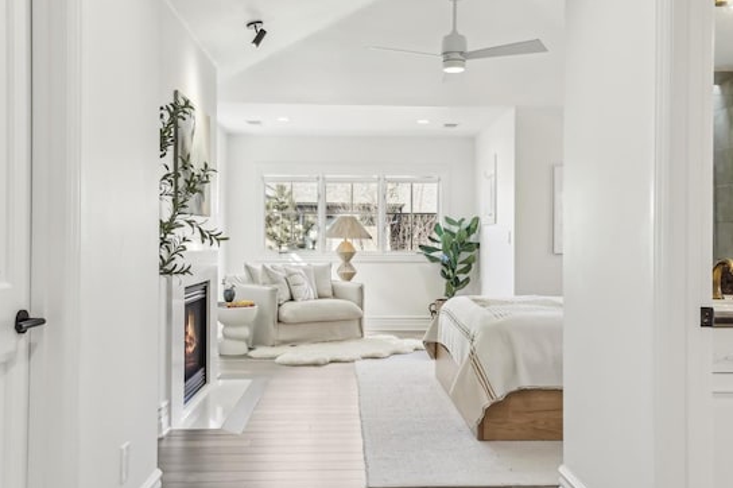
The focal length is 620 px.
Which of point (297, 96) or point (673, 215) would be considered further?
point (297, 96)

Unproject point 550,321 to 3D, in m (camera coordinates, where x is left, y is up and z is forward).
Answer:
(-1.08, -0.45, 3.57)

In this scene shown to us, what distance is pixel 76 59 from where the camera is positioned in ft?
6.08

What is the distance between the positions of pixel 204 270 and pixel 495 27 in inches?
124

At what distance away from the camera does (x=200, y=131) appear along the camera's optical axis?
4.61 meters

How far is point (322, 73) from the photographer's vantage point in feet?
19.8

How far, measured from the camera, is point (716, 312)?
185cm

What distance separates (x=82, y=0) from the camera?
189 centimetres

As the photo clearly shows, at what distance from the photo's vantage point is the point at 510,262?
6.56m

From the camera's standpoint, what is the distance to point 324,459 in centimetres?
320

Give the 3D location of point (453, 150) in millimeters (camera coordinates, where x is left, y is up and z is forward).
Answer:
(-1182, 1271, 8356)

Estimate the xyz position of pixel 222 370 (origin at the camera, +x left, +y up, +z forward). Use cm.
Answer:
(130, -114, 560)

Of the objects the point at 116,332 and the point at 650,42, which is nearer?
the point at 650,42

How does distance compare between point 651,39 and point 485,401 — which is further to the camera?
point 485,401

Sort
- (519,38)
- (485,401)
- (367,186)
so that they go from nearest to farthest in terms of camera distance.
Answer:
(485,401) → (519,38) → (367,186)

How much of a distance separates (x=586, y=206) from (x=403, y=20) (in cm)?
338

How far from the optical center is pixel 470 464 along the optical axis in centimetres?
309

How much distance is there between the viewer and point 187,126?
4.24 metres

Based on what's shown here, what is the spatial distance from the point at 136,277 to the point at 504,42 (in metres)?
4.27

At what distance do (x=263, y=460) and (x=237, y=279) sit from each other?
388 centimetres

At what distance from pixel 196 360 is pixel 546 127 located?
4.21m

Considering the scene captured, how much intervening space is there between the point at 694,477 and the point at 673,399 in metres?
0.23

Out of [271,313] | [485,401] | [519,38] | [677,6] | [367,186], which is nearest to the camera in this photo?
[677,6]
